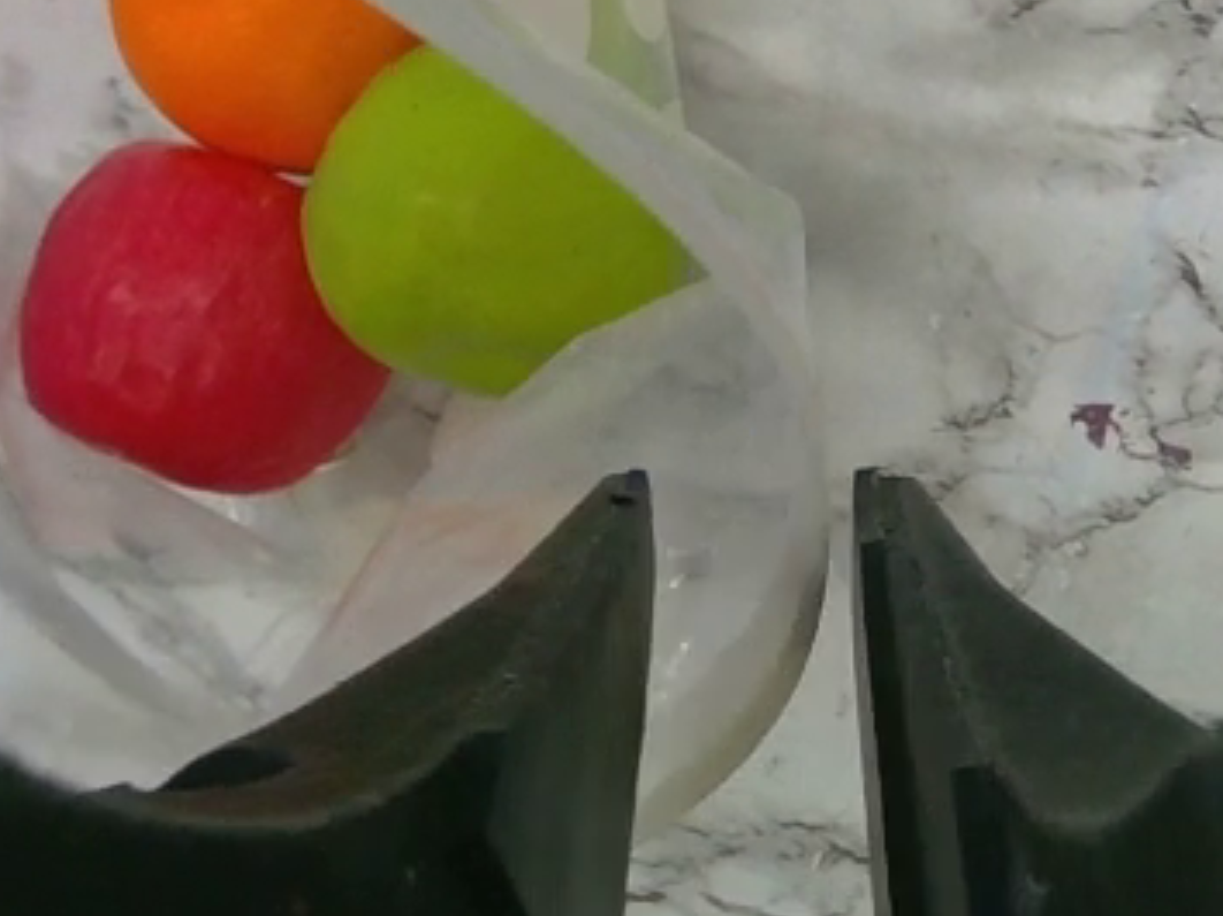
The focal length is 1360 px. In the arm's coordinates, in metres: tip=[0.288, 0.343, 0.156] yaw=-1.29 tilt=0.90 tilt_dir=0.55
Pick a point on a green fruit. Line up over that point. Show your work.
Green fruit: at (471, 240)
Spot straight below the gripper: (1014, 419)
Gap right in the picture ≈ -0.071 m
Gap up in the picture ≈ 0.035 m
Picture right, in the arm's axes = (cos(yaw), sin(yaw)) = (cos(-1.29), sin(-1.29)) = (0.277, -0.961)
Picture up, in the arm's axes = (-sin(yaw), cos(yaw)) = (0.961, 0.277)
Move = gap right × picture right + gap up × picture up = -0.071 × (0.277, -0.961) + 0.035 × (0.961, 0.277) = (0.014, 0.078) m
New position = tip + move = (0.288, 0.343) + (0.014, 0.078) = (0.302, 0.421) m
Length of the move = √(0.014² + 0.078²) = 0.079 m
Lined up before moving (within 0.02 m)? 0.079 ≥ 0.02, so no
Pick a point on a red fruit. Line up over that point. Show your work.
Red fruit: at (188, 357)
Spot straight below the gripper: (1014, 419)
Gap right in the picture ≈ -0.148 m
Gap up in the picture ≈ 0.016 m
Picture right, in the arm's axes = (cos(yaw), sin(yaw)) = (cos(-1.29), sin(-1.29)) = (0.277, -0.961)
Picture up, in the arm's axes = (-sin(yaw), cos(yaw)) = (0.961, 0.277)
Move = gap right × picture right + gap up × picture up = -0.148 × (0.277, -0.961) + 0.016 × (0.961, 0.277) = (-0.026, 0.147) m
New position = tip + move = (0.288, 0.343) + (-0.026, 0.147) = (0.262, 0.490) m
Length of the move = √((-0.026)² + 0.147²) = 0.149 m
Lined up before moving (within 0.02 m)? 0.149 ≥ 0.02, so no
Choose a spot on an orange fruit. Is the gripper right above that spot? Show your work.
Orange fruit: at (247, 46)
Spot straight below the gripper: (1014, 419)
Gap right in the picture ≈ -0.131 m
Gap up in the picture ≈ 0.075 m
Picture right, in the arm's axes = (cos(yaw), sin(yaw)) = (cos(-1.29), sin(-1.29)) = (0.277, -0.961)
Picture up, in the arm's axes = (-sin(yaw), cos(yaw)) = (0.961, 0.277)
Move = gap right × picture right + gap up × picture up = -0.131 × (0.277, -0.961) + 0.075 × (0.961, 0.277) = (0.036, 0.147) m
New position = tip + move = (0.288, 0.343) + (0.036, 0.147) = (0.324, 0.490) m
Length of the move = √(0.036² + 0.147²) = 0.151 m
Lined up (within 0.02 m)? 0.151 ≥ 0.02, so no
